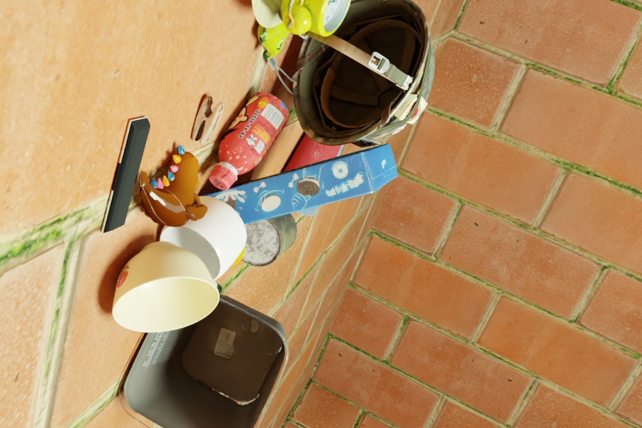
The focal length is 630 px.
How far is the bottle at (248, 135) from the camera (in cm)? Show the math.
Edge pixels: (276, 96), (216, 187)
Real size ≈ 14.3 cm
Size in the image = √((276 - 216)² + (187 - 96)²) = 109 px
Depth = focal length × real size / size in the image = 630 × 14.3 / 109 = 82.7 cm
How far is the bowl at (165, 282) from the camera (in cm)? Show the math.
Edge pixels: (113, 295), (220, 295)
Real size ≈ 12.3 cm
Size in the image = 220 - 113 = 107 px
Depth = focal length × real size / size in the image = 630 × 12.3 / 107 = 72.4 cm
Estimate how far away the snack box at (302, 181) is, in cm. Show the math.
Edge pixels: (203, 196), (388, 144)
Real size ≈ 27.0 cm
Size in the image = √((388 - 203)² + (196 - 144)²) = 192 px
Depth = focal length × real size / size in the image = 630 × 27.0 / 192 = 88.6 cm
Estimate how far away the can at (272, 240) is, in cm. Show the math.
Edge pixels: (246, 238), (295, 238)
Real size ≈ 8.2 cm
Size in the image = 295 - 246 = 49 px
Depth = focal length × real size / size in the image = 630 × 8.2 / 49 = 105.4 cm
